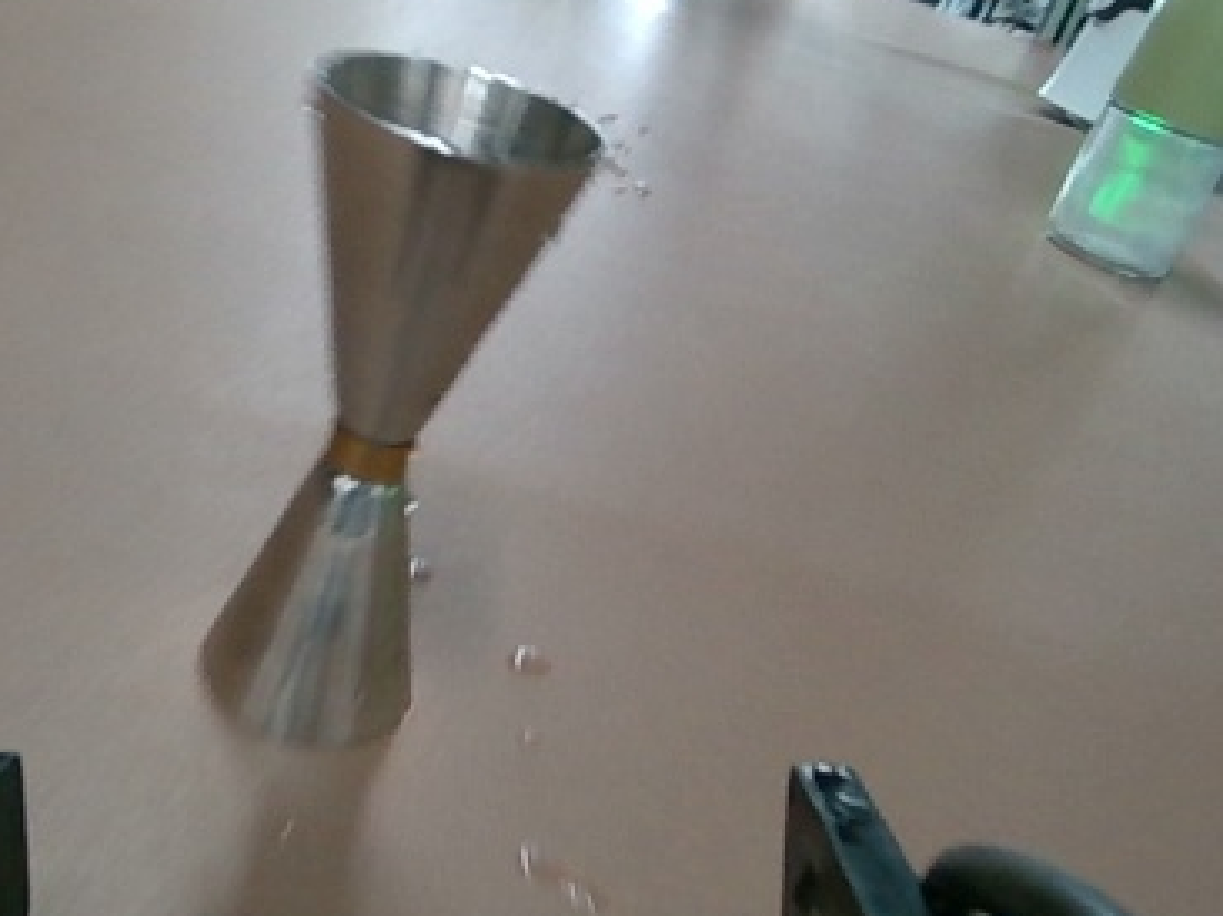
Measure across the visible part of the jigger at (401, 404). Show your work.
True size ≈ 12.4 cm
Edges: (336, 743), (466, 70)
Size in pixels = √((466 − 336)² + (743 − 70)²) = 685 px
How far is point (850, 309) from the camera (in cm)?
54.4
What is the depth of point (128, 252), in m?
0.398
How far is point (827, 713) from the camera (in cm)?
28.9
